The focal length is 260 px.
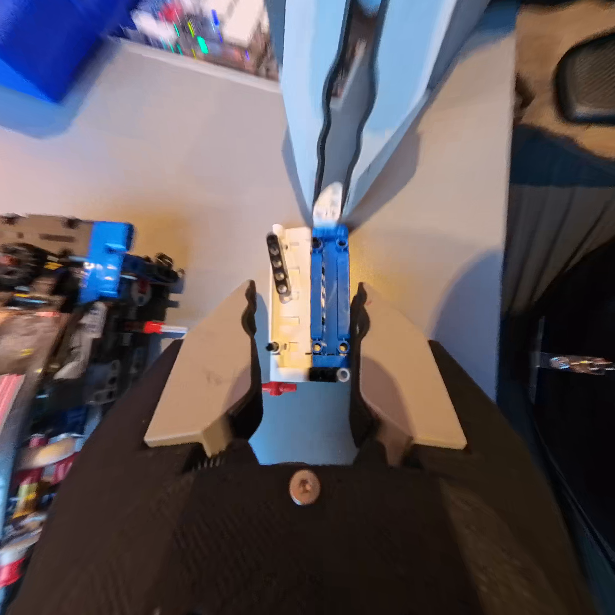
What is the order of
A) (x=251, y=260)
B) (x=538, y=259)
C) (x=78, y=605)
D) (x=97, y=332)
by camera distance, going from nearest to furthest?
1. (x=78, y=605)
2. (x=97, y=332)
3. (x=251, y=260)
4. (x=538, y=259)

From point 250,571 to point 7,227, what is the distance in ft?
0.622

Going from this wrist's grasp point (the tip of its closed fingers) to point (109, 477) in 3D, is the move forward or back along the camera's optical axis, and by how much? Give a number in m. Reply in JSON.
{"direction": "back", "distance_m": 0.097}

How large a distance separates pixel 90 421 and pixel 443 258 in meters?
0.239

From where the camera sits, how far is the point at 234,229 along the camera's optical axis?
17.9 centimetres

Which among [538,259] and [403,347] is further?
[538,259]

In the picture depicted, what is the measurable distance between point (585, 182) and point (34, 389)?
456 mm

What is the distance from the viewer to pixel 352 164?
135 millimetres

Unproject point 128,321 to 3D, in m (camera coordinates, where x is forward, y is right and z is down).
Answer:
(0.145, -0.100, 0.008)

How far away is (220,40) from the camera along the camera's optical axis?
20.1 cm

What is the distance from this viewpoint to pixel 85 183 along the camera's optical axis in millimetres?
188

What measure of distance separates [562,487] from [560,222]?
0.244m

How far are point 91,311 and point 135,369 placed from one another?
56 millimetres

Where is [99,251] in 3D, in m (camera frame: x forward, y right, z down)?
(0.129, -0.104, -0.028)

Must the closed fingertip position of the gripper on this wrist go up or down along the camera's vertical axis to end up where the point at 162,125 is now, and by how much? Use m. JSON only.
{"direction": "up", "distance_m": 0.121}

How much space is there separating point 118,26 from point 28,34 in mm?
79

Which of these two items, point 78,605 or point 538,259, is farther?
point 538,259

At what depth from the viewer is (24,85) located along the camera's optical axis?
0.178 meters

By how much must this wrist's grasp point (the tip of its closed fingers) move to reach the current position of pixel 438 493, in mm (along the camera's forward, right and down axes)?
(-103, 25, 50)

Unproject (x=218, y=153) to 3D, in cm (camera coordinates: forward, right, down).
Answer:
(18.8, -6.4, -11.2)

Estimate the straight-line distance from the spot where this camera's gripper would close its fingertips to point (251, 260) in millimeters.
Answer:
48

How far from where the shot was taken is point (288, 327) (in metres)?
0.161

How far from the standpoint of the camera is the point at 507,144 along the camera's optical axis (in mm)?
181

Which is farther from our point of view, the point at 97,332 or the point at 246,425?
the point at 97,332

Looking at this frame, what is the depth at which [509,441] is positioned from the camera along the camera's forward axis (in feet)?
0.201

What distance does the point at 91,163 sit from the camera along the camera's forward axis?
190 millimetres

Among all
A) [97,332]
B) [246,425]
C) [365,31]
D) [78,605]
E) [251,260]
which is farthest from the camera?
[365,31]
